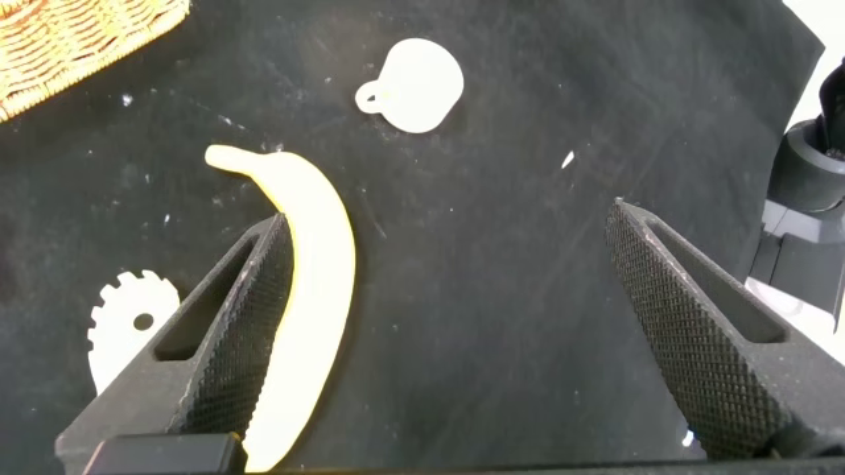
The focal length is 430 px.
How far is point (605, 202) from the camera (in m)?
0.356
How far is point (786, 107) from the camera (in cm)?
49.6
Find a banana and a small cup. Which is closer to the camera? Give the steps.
Banana: at (297, 189), depth ~ 24.6 cm
Small cup: at (415, 91), depth ~ 28.1 cm
Compare the depths: 24.6 < 28.1
Closer: banana
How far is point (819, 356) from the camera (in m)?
0.073
